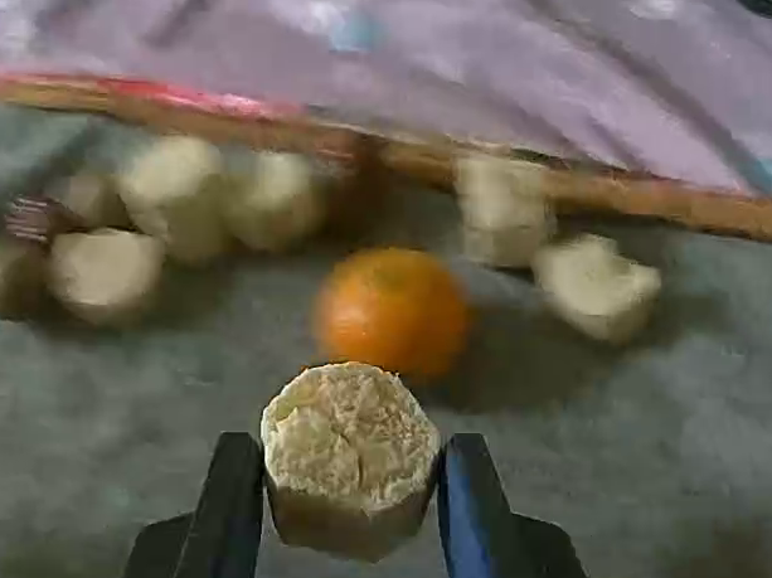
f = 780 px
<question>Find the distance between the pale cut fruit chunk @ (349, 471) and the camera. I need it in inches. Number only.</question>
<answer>4.5</answer>
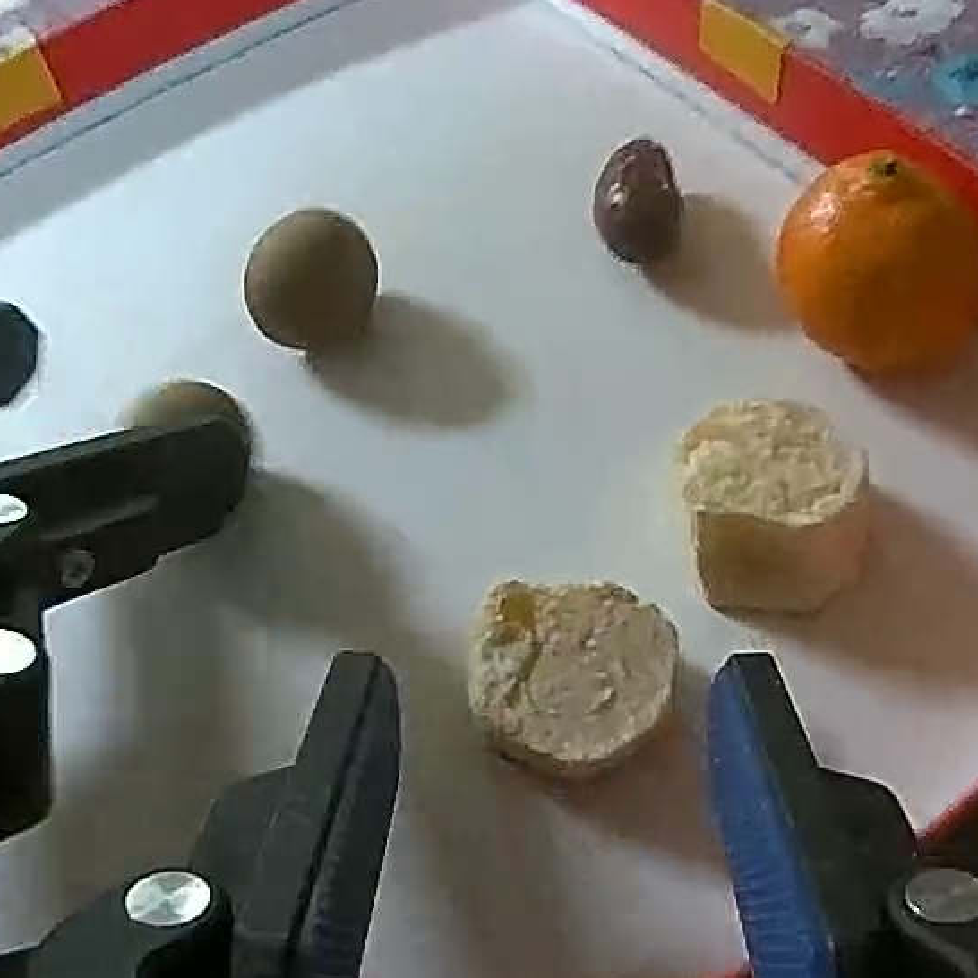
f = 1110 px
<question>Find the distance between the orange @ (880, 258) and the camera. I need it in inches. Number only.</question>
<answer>6.3</answer>
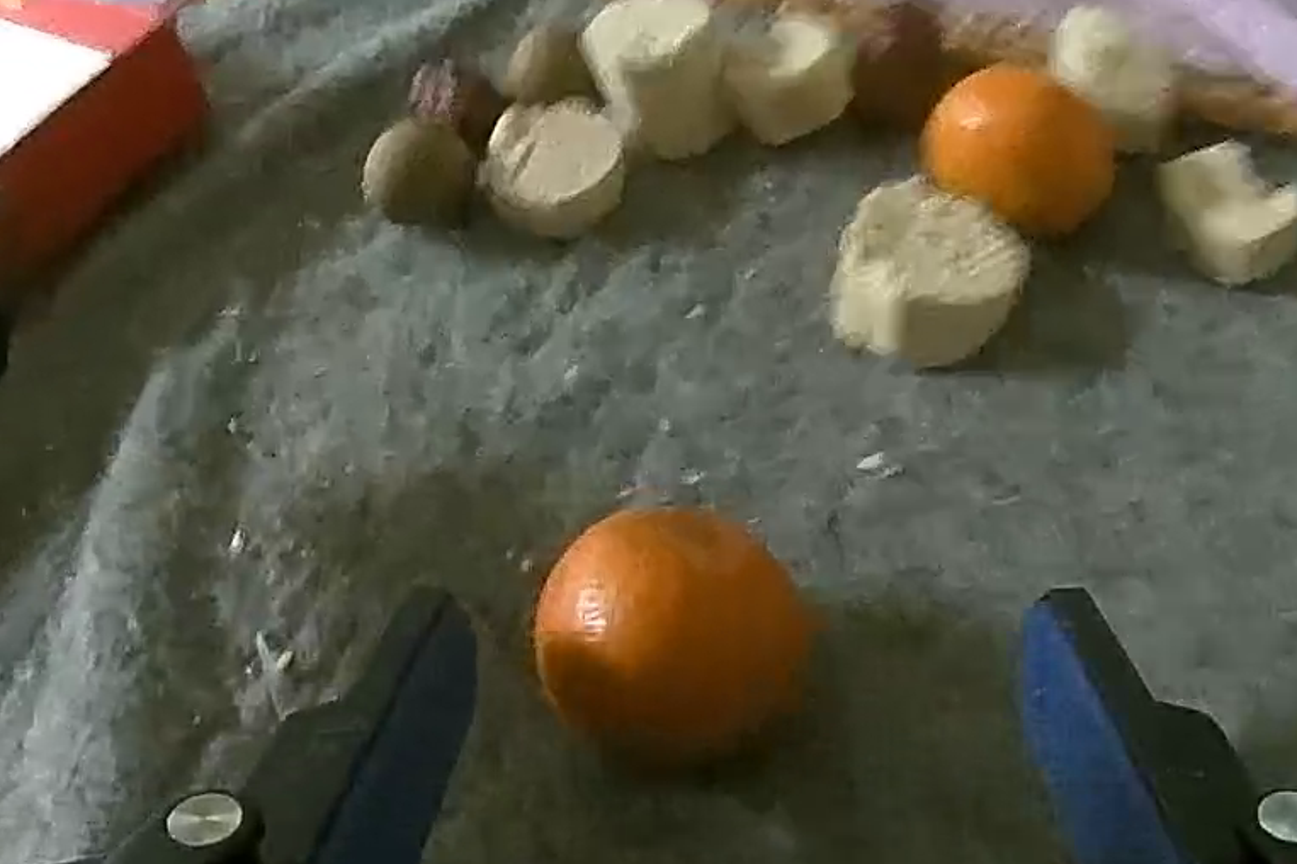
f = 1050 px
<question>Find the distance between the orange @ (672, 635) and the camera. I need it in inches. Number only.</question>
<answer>4.6</answer>
